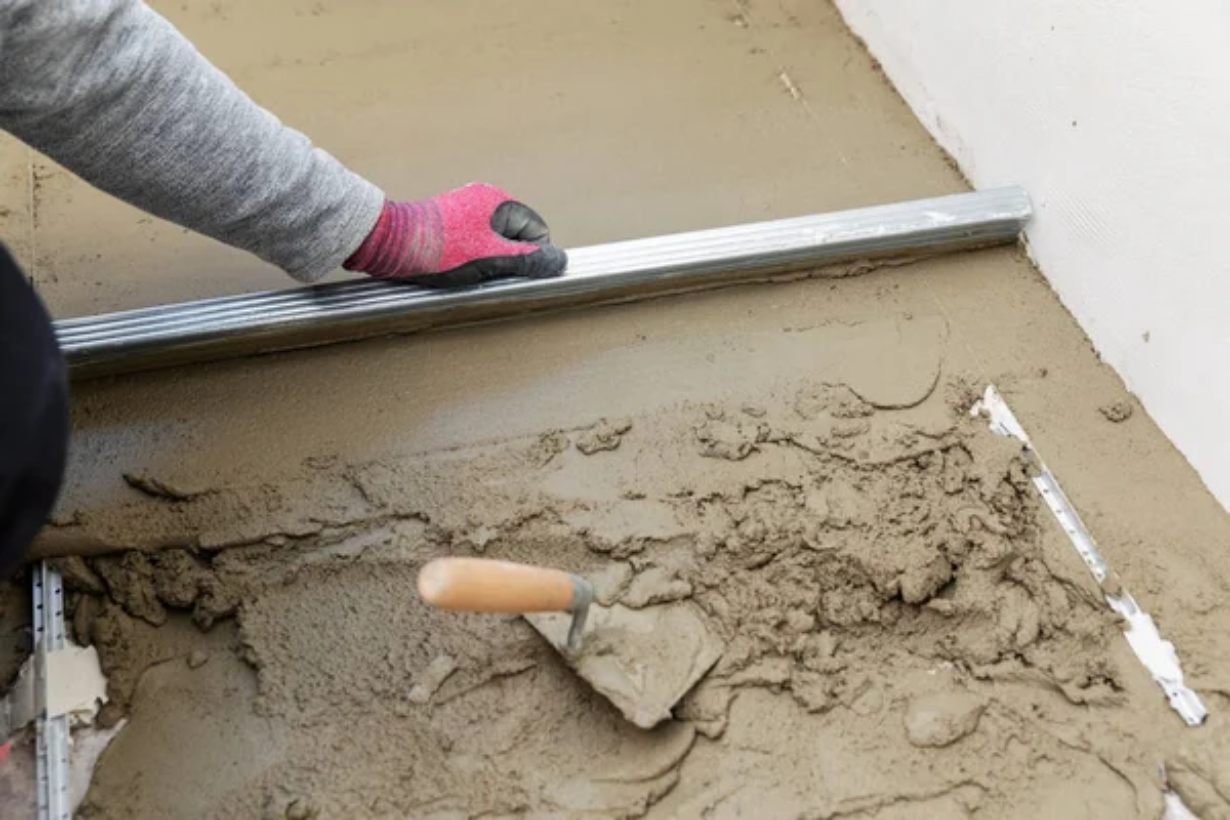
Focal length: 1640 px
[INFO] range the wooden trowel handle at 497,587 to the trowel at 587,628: 0.2 m
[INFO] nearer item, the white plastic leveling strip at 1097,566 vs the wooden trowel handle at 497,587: the wooden trowel handle
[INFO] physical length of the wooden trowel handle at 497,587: 0.1 m
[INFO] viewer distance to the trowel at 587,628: 1.3 m
